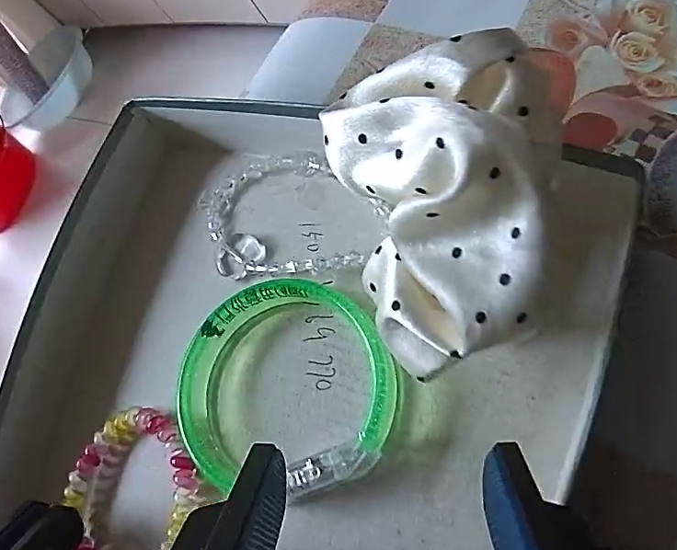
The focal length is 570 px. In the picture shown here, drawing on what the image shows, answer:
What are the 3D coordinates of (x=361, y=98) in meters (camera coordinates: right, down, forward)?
(0.005, -0.043, 0.135)

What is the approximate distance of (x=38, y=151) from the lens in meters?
1.359

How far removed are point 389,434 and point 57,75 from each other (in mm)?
1487

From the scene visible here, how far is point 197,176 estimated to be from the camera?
0.802 ft

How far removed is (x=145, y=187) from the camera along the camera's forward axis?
25.3 centimetres

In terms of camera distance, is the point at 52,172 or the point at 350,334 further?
the point at 52,172

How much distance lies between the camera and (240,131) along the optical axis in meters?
0.226

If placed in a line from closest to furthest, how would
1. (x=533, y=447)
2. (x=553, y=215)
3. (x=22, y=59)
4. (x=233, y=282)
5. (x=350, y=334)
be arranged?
(x=553, y=215)
(x=533, y=447)
(x=350, y=334)
(x=233, y=282)
(x=22, y=59)

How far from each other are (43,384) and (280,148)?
0.471 feet

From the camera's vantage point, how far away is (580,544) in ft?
0.252

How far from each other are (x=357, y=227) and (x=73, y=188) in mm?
1219

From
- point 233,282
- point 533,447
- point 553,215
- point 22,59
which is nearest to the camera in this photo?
point 553,215

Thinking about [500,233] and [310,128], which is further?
[310,128]

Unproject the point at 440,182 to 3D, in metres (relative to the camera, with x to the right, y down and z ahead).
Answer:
(0.021, -0.020, 0.116)

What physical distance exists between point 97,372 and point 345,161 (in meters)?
0.156

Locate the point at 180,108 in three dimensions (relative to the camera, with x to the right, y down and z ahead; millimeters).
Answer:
(-67, -70, 225)

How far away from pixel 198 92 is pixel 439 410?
1.111 meters

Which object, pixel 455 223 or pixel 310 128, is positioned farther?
pixel 310 128

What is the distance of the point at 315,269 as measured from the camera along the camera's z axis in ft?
0.667

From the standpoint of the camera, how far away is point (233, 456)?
188 millimetres

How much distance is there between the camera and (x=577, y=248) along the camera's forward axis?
0.171 m

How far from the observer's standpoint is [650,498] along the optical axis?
14.1cm

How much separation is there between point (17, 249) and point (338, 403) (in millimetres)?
1330
